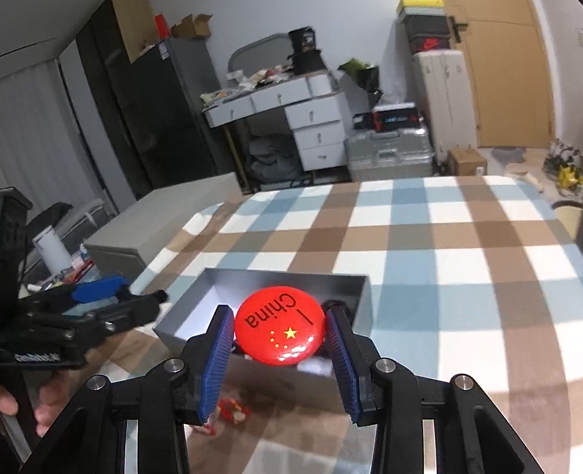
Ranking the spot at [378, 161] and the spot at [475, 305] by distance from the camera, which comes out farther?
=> The spot at [378, 161] is more distant.
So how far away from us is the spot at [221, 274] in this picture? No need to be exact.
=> Maybe 0.3 m.
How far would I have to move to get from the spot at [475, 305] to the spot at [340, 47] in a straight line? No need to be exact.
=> 2.0 m
